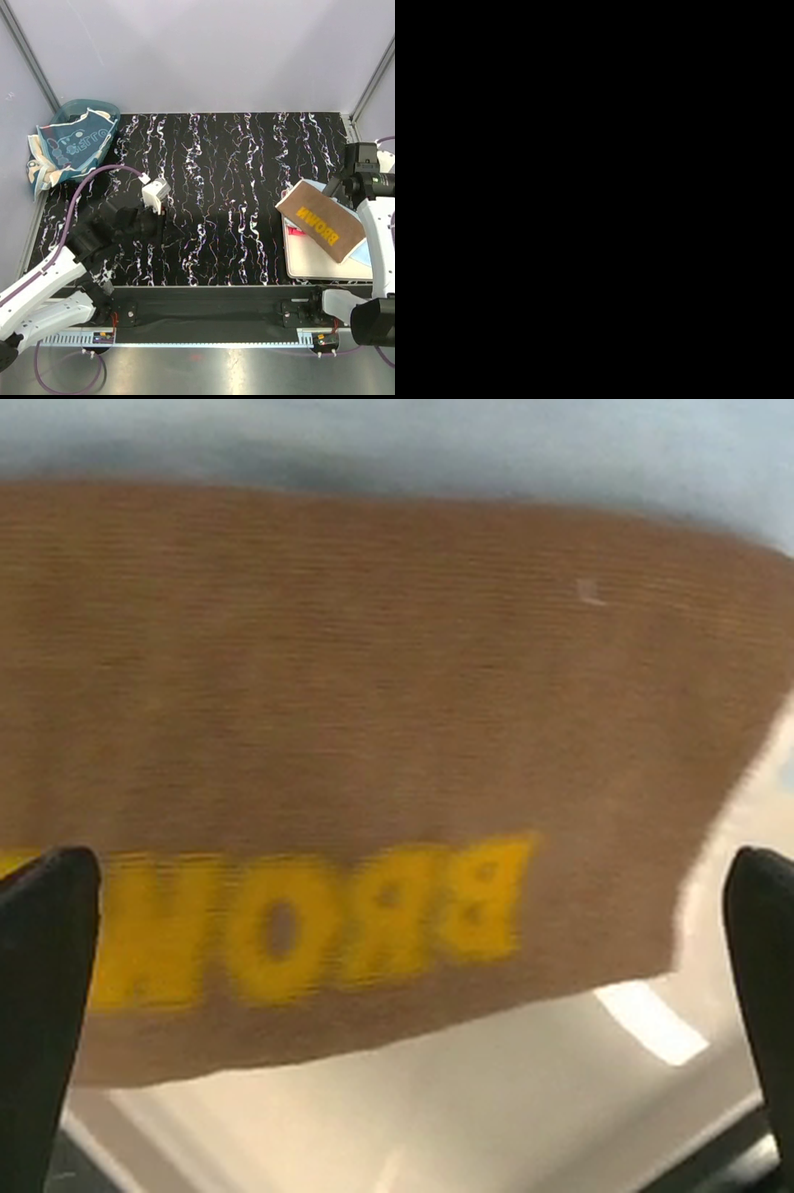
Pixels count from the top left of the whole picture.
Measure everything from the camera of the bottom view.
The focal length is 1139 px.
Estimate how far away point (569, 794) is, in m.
0.263
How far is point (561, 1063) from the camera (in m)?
0.340
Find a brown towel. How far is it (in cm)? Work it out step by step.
Pixel: (213, 722)
Edge pixels: (177, 1079), (203, 488)
Size in pixels = √((203 - 177)² + (1079 - 488)²) = 592 px
Real size ≈ 13.2 cm
Depth = focal length × real size / size in pixels = 1139 × 13.2 / 592 = 25.4 cm
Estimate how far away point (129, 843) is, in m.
0.240
